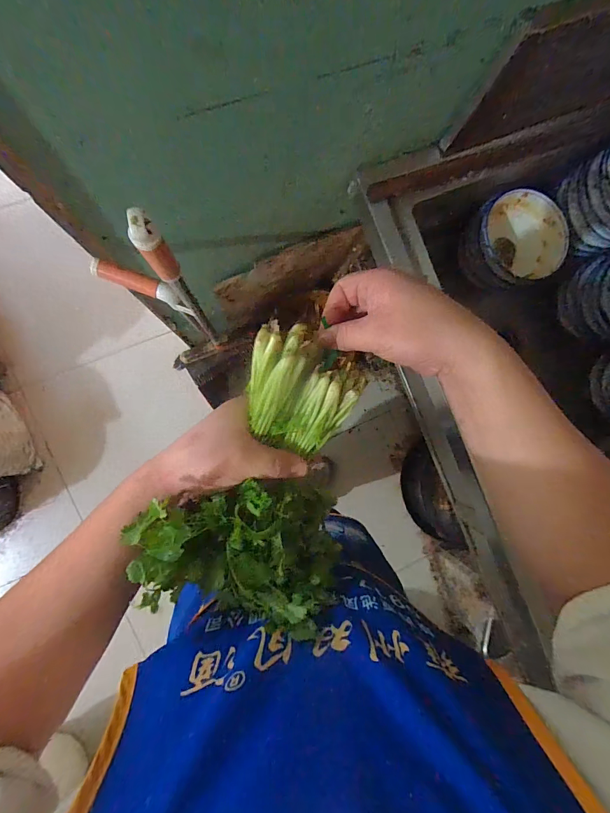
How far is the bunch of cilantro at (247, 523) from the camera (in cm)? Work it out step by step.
Edge pixels: (273, 321), (229, 612)
Real size ≈ 25.5 cm
Apparent size = sqrt((273 - 229)^2 + (612 - 321)^2) = 294 px
Focal length ≈ 360 px
Depth = focal length * real size / apparent size = 360 * 25.5 / 294 = 31.2 cm
